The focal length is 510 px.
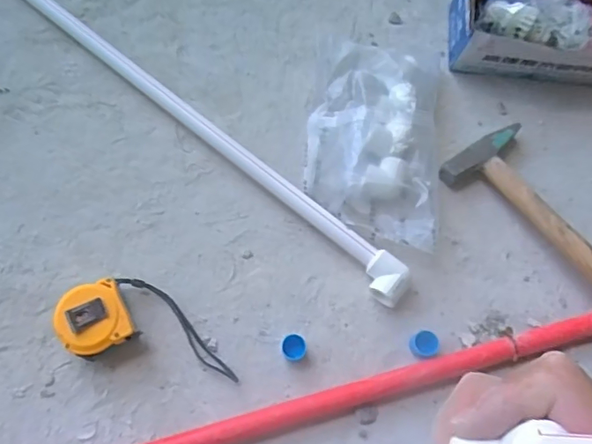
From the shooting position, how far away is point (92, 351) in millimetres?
440

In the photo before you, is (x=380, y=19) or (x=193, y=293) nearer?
(x=193, y=293)

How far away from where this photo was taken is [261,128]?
1.864ft

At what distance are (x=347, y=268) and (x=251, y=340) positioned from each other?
0.396 ft

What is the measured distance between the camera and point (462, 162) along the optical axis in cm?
55.0

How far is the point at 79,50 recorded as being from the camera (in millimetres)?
593

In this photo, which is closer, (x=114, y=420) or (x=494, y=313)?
(x=114, y=420)

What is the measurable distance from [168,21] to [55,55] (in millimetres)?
140

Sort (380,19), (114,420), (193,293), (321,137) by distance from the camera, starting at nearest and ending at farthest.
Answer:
(114,420) → (193,293) → (321,137) → (380,19)

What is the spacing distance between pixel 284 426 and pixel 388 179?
0.848 feet

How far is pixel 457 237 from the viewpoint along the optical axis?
0.54 m

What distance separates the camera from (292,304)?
508mm

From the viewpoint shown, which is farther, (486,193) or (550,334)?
(486,193)

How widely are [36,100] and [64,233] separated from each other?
171 mm

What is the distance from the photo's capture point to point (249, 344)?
1.602ft

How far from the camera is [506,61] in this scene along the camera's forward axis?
0.58 meters

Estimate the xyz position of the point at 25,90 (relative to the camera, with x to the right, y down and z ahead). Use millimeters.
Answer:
(-311, -152, 565)

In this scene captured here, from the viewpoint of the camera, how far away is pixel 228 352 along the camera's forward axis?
482 millimetres

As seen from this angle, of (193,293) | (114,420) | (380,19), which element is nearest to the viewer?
(114,420)

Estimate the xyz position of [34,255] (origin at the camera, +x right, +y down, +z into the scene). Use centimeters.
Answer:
(-26.2, 3.3, 49.5)

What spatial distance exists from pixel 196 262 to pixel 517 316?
12.62 inches

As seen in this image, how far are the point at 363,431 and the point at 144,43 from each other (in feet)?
1.60

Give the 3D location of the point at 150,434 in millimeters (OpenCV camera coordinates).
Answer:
(-131, 191, 450)
